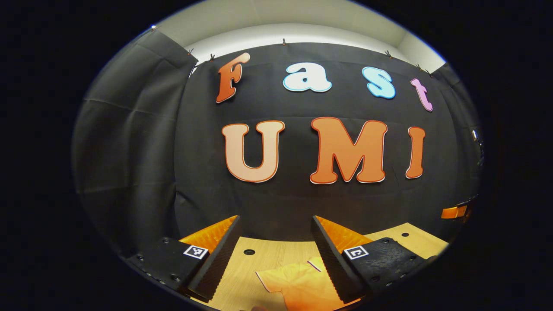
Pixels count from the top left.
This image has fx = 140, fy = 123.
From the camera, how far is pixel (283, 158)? ~59.8 cm
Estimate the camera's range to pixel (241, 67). ~62.9 cm
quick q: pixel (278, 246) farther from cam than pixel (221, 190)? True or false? False
